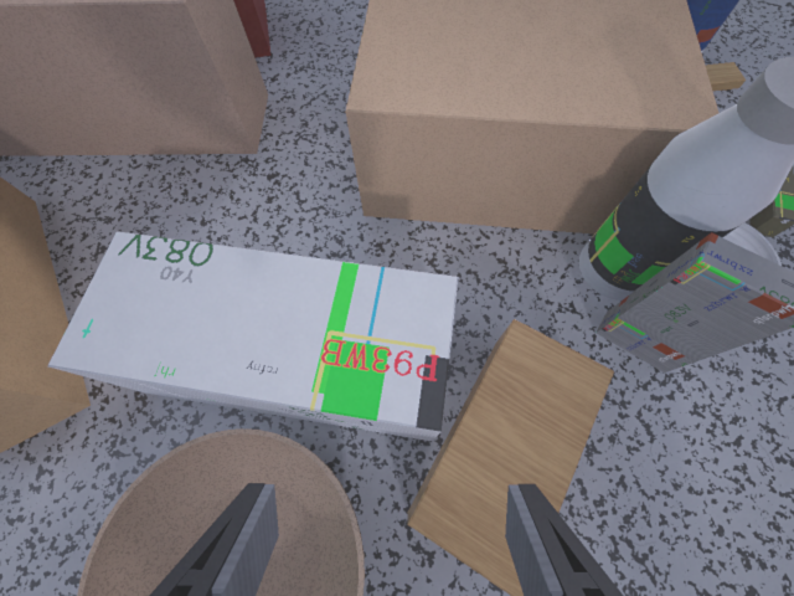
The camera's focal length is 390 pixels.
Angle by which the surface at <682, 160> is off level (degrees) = 68
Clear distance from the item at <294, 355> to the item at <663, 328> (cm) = 10
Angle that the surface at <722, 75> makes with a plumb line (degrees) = 89
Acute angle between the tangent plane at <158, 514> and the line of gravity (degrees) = 38
